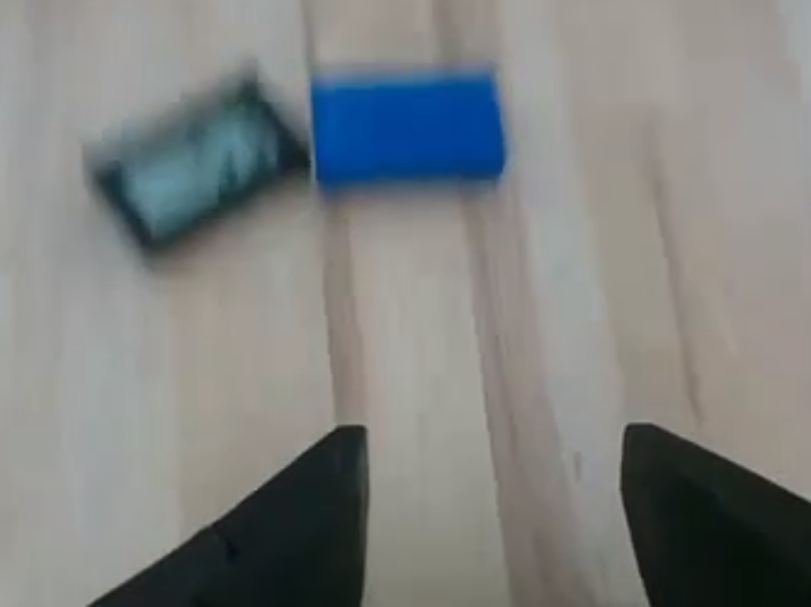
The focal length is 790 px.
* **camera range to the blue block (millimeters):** 254
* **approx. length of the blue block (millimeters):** 62
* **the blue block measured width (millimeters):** 36
